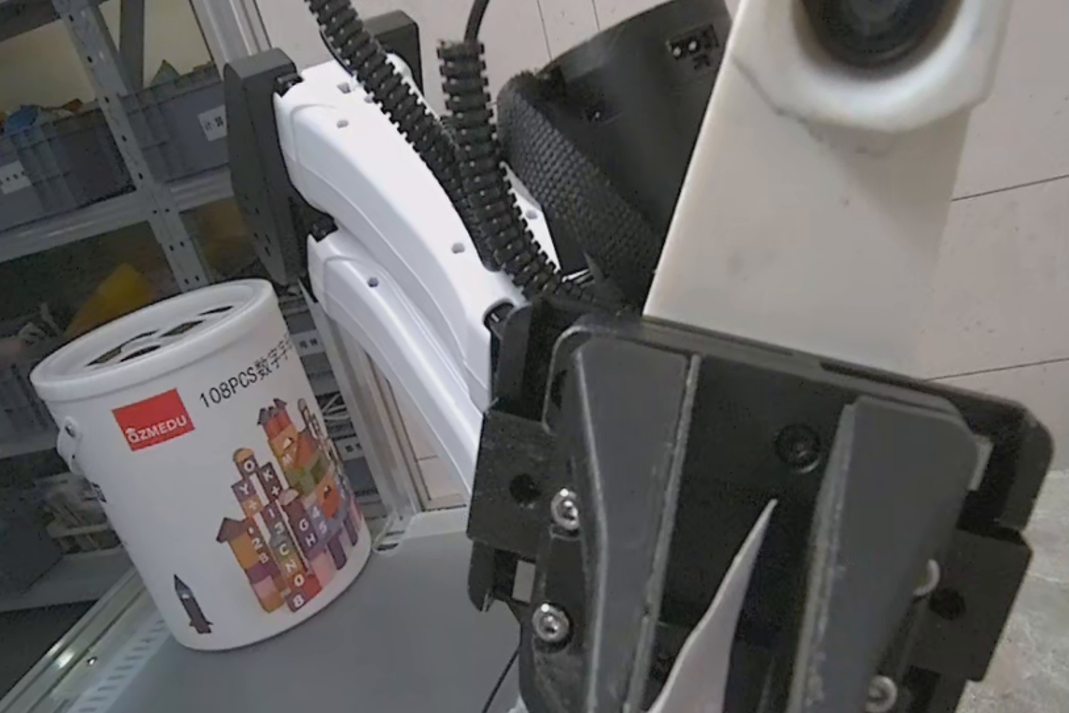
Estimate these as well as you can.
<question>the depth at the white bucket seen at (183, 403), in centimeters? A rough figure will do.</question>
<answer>62 cm</answer>
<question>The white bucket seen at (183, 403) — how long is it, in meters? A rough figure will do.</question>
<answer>0.27 m</answer>
